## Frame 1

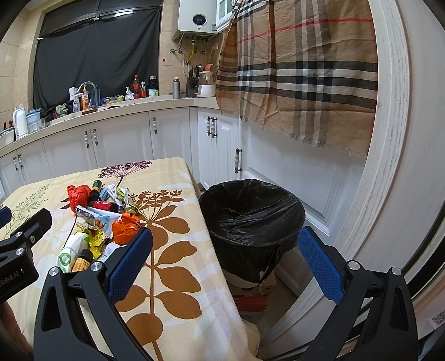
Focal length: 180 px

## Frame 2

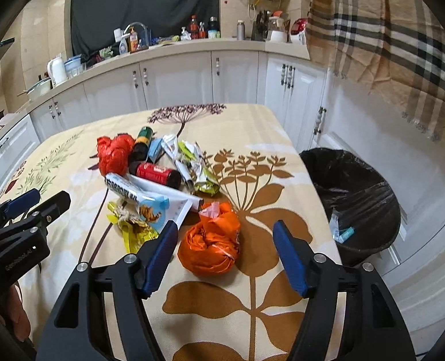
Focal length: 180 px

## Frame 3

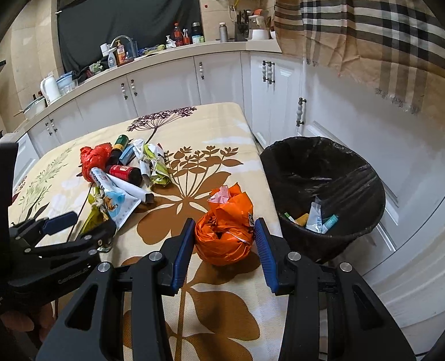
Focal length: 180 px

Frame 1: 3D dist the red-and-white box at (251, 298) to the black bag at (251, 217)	29.5 cm
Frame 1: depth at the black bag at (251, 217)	51.0 cm
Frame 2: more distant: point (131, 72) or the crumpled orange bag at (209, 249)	point (131, 72)
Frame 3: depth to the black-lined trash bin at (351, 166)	32.9 cm
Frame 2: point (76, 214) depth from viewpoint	16.5 cm
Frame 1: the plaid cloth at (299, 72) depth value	34.2 cm
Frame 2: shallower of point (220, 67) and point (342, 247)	point (342, 247)
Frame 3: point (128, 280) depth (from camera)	6.4 cm
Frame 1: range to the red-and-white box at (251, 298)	50.4 cm
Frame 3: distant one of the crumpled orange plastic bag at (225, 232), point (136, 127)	point (136, 127)
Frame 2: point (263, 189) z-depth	18.6 cm
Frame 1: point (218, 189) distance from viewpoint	52.3 cm
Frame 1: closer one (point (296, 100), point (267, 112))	point (296, 100)
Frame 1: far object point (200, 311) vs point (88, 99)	point (88, 99)
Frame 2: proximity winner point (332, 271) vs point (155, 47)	point (332, 271)
